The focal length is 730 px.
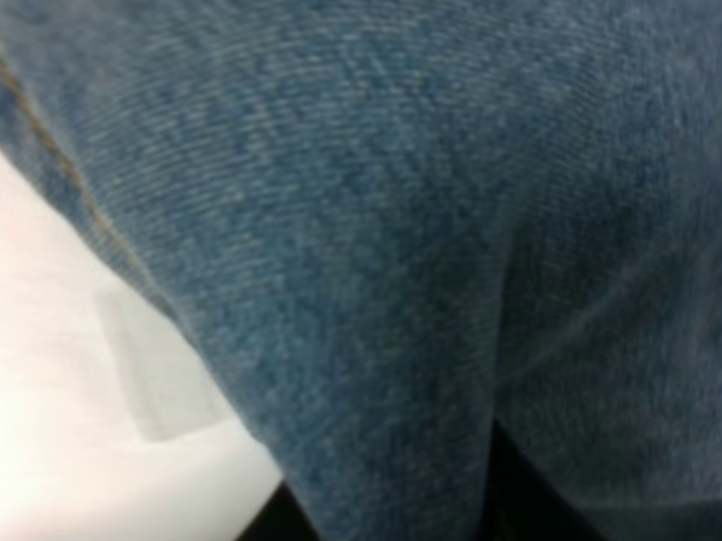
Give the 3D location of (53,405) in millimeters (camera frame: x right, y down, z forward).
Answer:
(-50, 22, 121)

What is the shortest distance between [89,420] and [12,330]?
2.0 cm

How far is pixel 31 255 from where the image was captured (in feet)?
0.412

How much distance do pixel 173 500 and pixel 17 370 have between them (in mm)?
33

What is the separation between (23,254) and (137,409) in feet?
0.106

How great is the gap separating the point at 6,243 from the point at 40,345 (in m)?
0.018

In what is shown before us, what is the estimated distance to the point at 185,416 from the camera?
0.414 feet

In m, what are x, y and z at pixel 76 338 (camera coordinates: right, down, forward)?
(-0.048, 0.011, 0.125)

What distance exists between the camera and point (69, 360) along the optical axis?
12.4 centimetres

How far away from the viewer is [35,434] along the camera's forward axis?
120mm

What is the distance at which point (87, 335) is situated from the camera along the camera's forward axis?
0.125 meters

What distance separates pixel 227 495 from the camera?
12.4 cm

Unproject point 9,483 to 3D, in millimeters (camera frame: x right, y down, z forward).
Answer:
(-55, 33, 116)

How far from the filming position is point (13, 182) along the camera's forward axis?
0.415 feet

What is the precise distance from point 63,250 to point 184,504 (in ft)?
0.156

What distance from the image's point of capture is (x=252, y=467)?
127mm

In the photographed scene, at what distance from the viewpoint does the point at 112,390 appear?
0.409 feet
